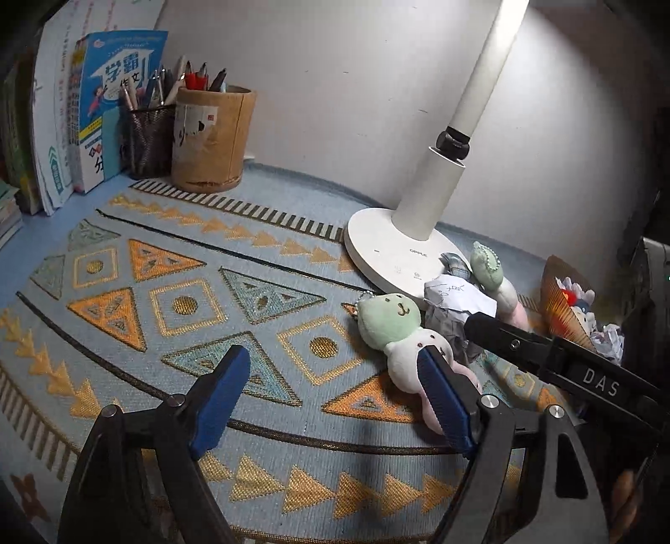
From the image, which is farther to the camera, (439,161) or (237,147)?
(237,147)

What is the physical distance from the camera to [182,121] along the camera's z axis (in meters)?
0.20

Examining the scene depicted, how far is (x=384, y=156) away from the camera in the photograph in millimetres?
297

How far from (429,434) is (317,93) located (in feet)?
1.17

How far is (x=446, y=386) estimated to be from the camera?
0.07 meters

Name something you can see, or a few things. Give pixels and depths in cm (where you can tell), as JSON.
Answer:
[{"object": "mesh pen cup", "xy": [149, 138]}, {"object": "brown pen holder", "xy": [210, 138], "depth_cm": 21.4}]

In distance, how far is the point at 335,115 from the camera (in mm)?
269

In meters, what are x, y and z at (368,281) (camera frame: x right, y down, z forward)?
(0.032, 0.002, 0.229)

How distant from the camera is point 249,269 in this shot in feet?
0.65

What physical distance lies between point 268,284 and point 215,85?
20.8 cm

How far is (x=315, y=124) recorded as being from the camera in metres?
0.28

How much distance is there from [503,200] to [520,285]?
0.14 metres

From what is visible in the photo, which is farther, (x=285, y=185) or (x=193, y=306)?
(x=285, y=185)

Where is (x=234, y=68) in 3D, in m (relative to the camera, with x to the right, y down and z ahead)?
(-0.125, -0.270, 0.228)

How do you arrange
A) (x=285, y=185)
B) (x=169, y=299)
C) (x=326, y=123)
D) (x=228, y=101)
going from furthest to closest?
(x=285, y=185) > (x=326, y=123) > (x=228, y=101) > (x=169, y=299)

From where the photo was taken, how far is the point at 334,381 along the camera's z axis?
15.1cm

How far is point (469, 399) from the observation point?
64mm

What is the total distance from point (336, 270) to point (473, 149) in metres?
0.25
